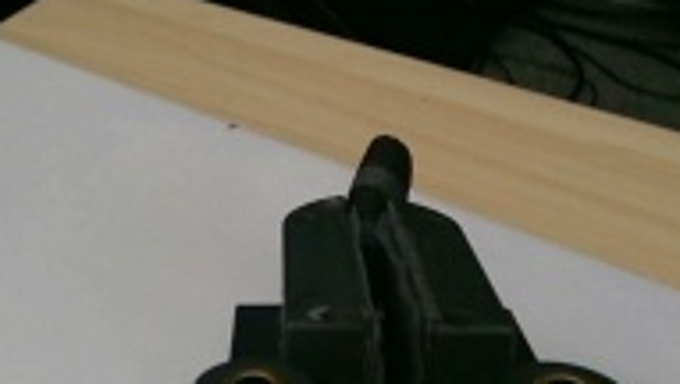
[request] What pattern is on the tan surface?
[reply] woodgrain
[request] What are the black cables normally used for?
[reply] carrying power or signals
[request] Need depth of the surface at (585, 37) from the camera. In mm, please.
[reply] 1506 millimetres.
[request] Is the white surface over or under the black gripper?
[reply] under
